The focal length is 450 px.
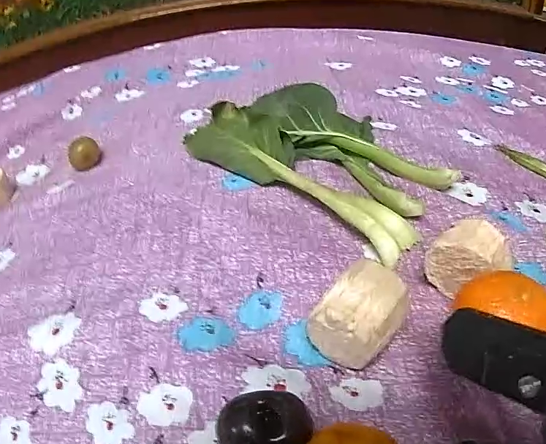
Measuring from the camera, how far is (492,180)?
0.256 m

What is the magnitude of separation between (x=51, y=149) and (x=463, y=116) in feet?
1.088

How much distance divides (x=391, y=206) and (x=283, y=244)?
0.194 feet

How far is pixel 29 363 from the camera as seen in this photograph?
0.168 m

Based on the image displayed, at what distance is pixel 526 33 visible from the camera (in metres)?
1.143

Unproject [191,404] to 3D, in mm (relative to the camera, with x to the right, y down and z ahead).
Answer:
(-30, 62, 147)

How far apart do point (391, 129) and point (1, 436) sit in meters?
0.297

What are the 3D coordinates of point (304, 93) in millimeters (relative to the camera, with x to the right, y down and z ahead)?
(19, -89, 301)

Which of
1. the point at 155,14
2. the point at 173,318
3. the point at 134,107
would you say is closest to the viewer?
the point at 173,318

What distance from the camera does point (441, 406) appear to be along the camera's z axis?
0.448 ft

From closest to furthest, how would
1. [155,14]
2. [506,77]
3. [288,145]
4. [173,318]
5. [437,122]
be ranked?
[173,318] < [288,145] < [437,122] < [506,77] < [155,14]

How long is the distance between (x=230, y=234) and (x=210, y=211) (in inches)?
1.02

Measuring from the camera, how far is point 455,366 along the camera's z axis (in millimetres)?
109

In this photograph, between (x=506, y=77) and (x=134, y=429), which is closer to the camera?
(x=134, y=429)

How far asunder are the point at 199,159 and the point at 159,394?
0.557 feet

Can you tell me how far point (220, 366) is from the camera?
0.157 metres

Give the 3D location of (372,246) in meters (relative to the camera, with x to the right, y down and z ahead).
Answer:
(0.046, 0.011, 0.206)

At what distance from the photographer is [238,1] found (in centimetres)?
105.2

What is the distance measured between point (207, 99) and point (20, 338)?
0.261m

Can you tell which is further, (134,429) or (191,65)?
(191,65)

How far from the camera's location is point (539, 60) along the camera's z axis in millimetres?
494

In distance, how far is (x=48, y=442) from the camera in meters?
0.139

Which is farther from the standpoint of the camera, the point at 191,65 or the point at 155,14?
the point at 155,14
